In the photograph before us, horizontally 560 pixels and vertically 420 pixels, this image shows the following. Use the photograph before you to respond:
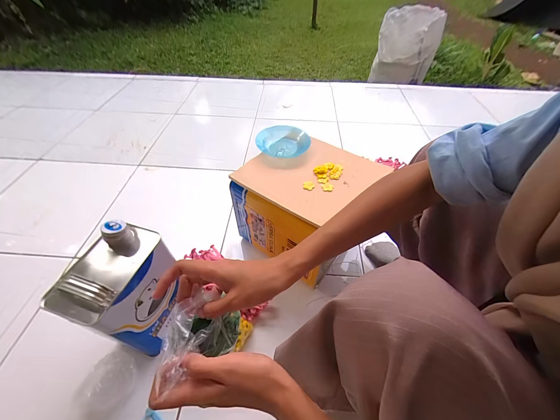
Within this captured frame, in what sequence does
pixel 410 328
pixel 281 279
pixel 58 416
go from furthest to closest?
pixel 58 416 > pixel 281 279 > pixel 410 328

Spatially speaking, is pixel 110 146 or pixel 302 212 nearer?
pixel 302 212

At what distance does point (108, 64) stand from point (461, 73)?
2689 millimetres

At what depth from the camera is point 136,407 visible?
0.453 meters

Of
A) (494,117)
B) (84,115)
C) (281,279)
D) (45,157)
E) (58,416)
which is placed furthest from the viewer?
(494,117)

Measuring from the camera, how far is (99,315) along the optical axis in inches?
13.85

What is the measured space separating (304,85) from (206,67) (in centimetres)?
108.2

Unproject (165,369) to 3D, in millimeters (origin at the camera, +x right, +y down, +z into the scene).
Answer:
(-104, 144, 218)

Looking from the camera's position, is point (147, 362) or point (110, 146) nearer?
point (147, 362)

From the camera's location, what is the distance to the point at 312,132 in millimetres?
1165

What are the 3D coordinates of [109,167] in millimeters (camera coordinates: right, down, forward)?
(-642, -161, 908)

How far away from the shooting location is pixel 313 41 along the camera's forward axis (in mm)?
2431

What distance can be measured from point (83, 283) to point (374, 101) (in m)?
1.373

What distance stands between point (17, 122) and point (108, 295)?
1291 mm

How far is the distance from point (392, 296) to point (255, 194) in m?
0.359

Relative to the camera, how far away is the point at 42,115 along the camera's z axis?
1.114 metres

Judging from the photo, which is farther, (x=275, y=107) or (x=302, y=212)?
(x=275, y=107)

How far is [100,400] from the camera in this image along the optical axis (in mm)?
447

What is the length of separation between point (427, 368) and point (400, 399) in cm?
3.0

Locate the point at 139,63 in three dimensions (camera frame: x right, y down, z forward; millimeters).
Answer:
(-1111, -1159, 1905)

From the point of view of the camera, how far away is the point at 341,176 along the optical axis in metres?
0.520

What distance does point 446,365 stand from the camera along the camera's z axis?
164 mm

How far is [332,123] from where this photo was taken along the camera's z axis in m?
1.111
